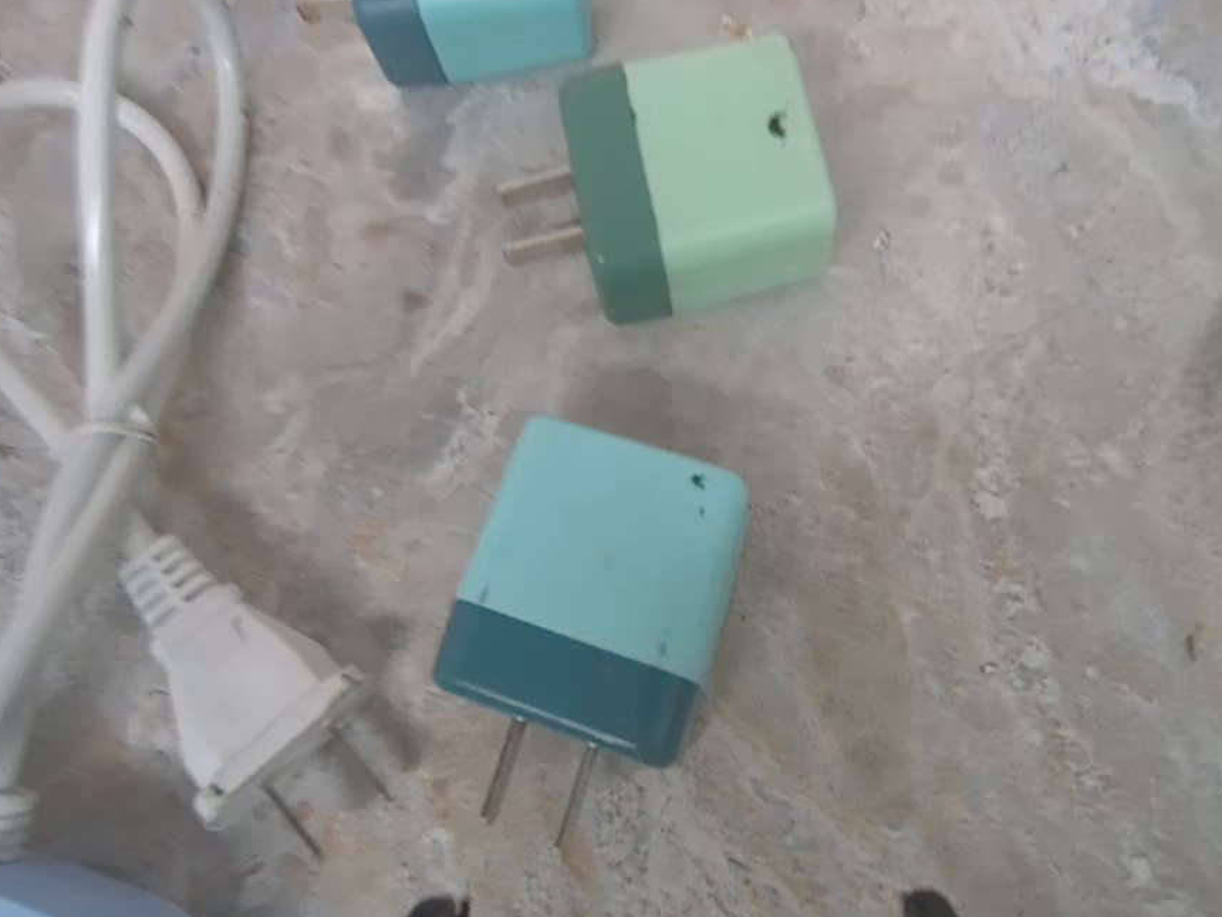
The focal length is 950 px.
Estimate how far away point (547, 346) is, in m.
0.19
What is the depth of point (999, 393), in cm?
17.9
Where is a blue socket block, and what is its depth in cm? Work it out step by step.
Position in the image: (597, 587)
Opposite edges: (479, 544), (720, 629)
Apparent span = √((720 - 479)² + (629 - 544)²) = 256 px
Real span ≈ 4.1 cm
Distance from the camera = focal length × real span / apparent span = 950 × 4.1 / 256 = 15.2 cm
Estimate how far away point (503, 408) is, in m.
0.19
